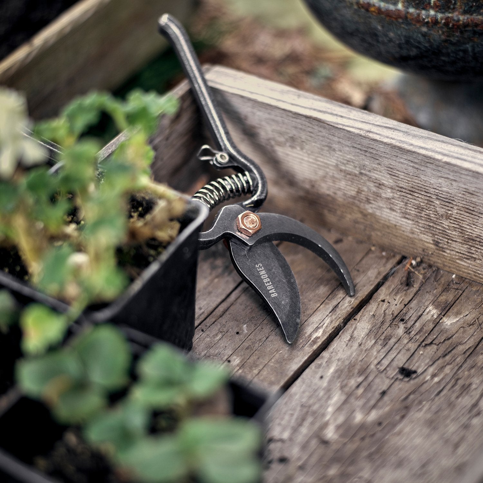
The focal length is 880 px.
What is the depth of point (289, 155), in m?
0.516
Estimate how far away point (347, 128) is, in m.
0.477
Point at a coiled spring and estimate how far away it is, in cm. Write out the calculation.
Pixel: (224, 189)
Endpoints: (194, 199), (251, 180)
Span in the image = sqrt((251 - 194)^2 + (199 - 180)^2) = 60 px
True span ≈ 3.2 cm
Depth = focal length * true span / span in the image = 880 * 3.2 / 60 = 46.9 cm
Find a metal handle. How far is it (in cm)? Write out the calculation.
Pixel: (212, 112)
Endpoints: (164, 15), (260, 206)
Span in the image = sqrt((260 - 164)^2 + (206 - 15)^2) = 214 px
True span ≈ 12.3 cm
Depth = focal length * true span / span in the image = 880 * 12.3 / 214 = 50.6 cm
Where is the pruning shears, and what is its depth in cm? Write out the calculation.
Pixel: (243, 214)
Endpoints: (161, 18), (296, 335)
Span in the image = sqrt((296 - 161)^2 + (335 - 18)^2) = 345 px
True span ≈ 18.4 cm
Depth = focal length * true span / span in the image = 880 * 18.4 / 345 = 46.9 cm
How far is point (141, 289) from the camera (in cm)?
37.6
